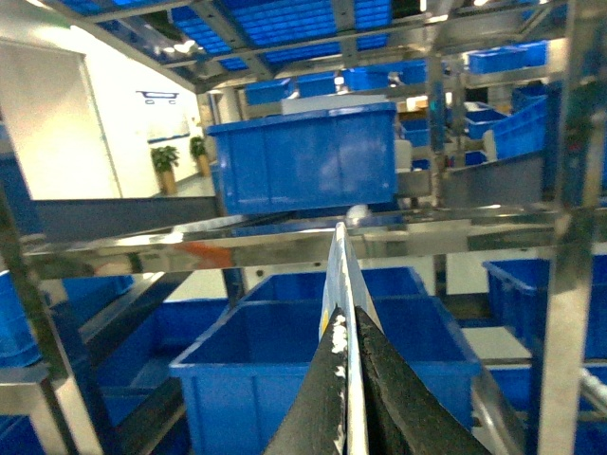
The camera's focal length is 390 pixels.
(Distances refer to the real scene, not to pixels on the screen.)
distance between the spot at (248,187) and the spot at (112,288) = 38.9 cm
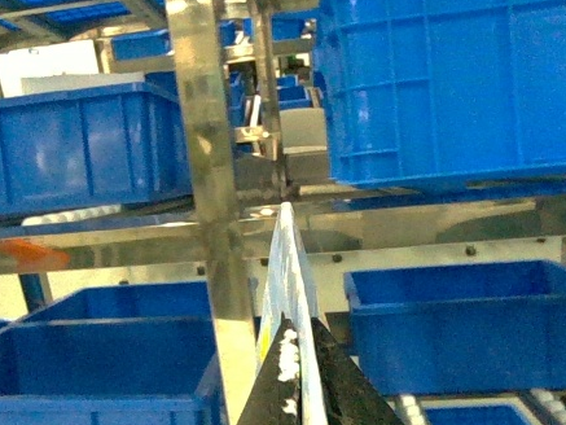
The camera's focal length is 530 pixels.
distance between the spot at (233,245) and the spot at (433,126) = 19.5 cm
